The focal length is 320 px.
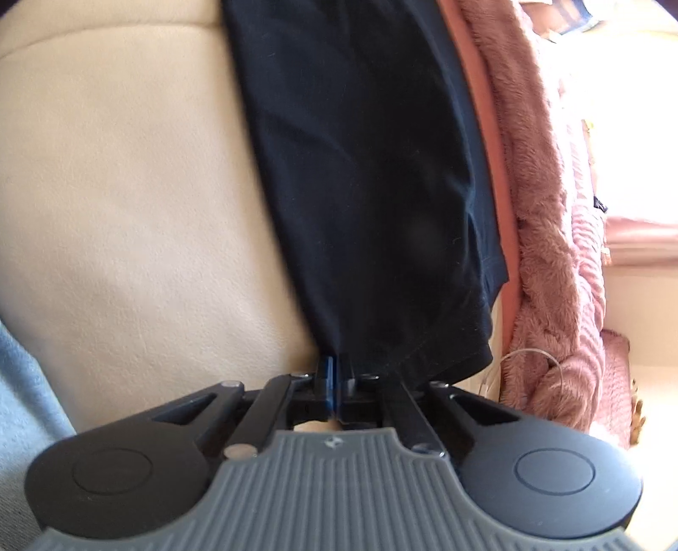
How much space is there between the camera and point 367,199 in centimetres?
18.4

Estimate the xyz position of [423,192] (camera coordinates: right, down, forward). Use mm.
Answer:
(58, -61, 197)

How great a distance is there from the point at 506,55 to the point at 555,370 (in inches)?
19.87

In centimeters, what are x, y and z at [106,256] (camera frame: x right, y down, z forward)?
(-8.5, -1.1, 9.5)

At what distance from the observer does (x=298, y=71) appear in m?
0.146

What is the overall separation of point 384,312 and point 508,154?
0.394 meters

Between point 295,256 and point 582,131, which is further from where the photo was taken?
point 582,131

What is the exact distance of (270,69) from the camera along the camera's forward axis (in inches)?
5.33

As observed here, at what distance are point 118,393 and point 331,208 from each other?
137 mm

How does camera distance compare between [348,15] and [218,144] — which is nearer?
[218,144]

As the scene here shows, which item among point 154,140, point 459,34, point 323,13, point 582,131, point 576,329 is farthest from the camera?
point 582,131

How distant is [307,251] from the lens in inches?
6.23

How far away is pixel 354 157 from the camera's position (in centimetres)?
17.6

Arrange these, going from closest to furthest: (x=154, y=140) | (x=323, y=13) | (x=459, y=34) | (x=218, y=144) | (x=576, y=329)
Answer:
(x=154, y=140) → (x=218, y=144) → (x=323, y=13) → (x=459, y=34) → (x=576, y=329)

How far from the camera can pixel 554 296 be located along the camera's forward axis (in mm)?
434

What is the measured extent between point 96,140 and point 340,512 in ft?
0.453

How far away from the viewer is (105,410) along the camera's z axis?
0.304 feet

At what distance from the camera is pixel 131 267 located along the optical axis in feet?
0.337

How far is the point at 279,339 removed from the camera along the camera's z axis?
0.153 metres

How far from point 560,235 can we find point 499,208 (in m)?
0.129

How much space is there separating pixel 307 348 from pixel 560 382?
417mm

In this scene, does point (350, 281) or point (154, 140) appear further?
point (350, 281)

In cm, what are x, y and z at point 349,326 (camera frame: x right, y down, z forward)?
(0.8, 2.4, 17.9)
